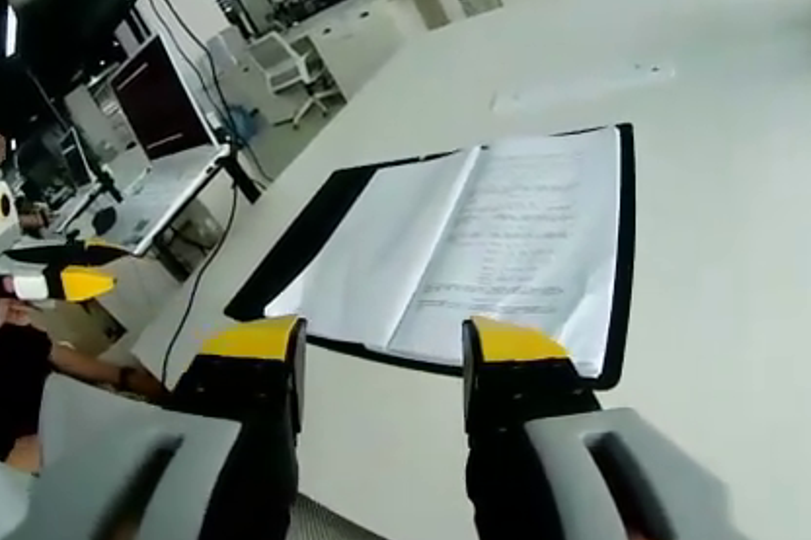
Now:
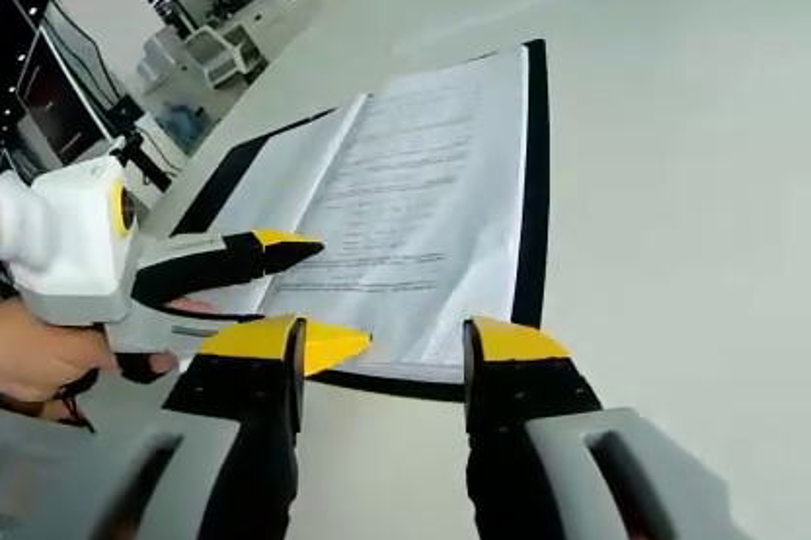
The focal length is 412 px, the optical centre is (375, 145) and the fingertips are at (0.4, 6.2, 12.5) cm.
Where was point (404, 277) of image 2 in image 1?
[532, 303]
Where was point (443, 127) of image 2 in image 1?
[556, 190]
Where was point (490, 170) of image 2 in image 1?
[595, 230]
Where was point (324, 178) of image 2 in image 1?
[451, 219]
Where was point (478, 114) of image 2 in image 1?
[583, 182]
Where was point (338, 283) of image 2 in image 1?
[478, 304]
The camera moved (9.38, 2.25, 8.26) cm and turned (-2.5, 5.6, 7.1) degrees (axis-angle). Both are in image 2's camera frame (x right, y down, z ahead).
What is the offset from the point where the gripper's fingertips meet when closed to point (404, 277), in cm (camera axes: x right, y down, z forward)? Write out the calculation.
Same point in image 1: (532, 303)
Lens distortion: too large to triangulate
Depth by eye ≈ 22.7 cm
Right of the camera ≈ 1.7 cm
Down from the camera ≈ 7.6 cm
From the fingertips = (right, down, depth) - fingertips = (1.7, 7.6, 22.7) - (0.4, 6.2, 12.5) = (1.3, 1.4, 10.2) cm
Is that point where the fingertips would close? no
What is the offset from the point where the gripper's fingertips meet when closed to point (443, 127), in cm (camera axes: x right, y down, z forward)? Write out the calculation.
Same point in image 1: (556, 190)
Lens distortion: too large to triangulate
Depth by eye ≈ 32.8 cm
Right of the camera = (x - centre x) × depth / focal length = (443 - 375) × 32.8 / 412 = 5.4 cm
Down from the camera = (y - centre y) × depth / focal length = (127 - 145) × 32.8 / 412 = -1.4 cm
From the fingertips = (right, down, depth) - fingertips = (5.4, -1.4, 32.8) - (0.4, 6.2, 12.5) = (5.0, -7.6, 20.3) cm
Is that point where the fingertips would close? no
